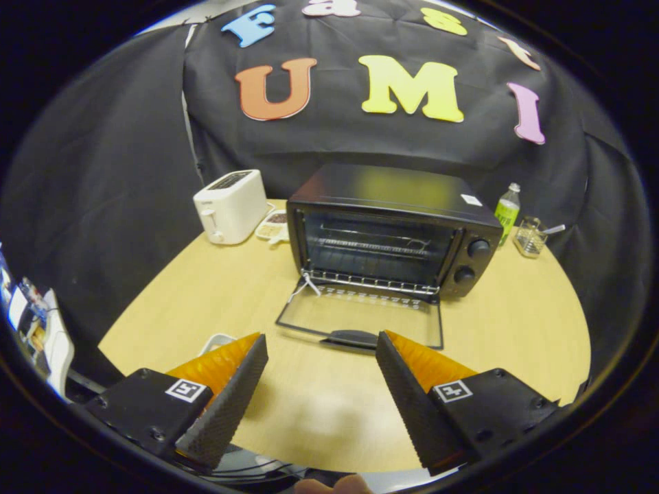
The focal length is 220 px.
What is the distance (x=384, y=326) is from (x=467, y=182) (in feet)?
1.958

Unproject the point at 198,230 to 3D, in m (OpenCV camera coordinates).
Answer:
(-0.565, -0.083, 0.836)

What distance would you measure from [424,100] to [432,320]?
2.248 ft

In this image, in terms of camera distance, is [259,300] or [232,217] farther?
[232,217]

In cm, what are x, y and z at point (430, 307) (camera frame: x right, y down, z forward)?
(17.7, 12.0, 34.6)

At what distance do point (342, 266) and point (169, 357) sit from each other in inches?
14.49

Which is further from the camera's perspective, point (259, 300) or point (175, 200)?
point (175, 200)

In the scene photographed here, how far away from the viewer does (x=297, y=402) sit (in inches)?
8.20

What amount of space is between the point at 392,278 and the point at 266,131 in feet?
2.111

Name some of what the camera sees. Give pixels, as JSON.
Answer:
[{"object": "toaster oven", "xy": [392, 230]}]

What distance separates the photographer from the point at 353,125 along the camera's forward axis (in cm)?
57.3

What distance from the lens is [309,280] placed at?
0.386 metres

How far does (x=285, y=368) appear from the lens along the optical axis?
25.7 cm

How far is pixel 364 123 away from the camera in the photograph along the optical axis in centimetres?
56.3

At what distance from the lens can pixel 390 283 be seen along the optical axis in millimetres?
370

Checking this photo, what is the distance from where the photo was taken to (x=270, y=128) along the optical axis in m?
0.611

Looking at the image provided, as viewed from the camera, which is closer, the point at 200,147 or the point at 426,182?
the point at 426,182

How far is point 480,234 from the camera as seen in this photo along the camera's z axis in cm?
25.5
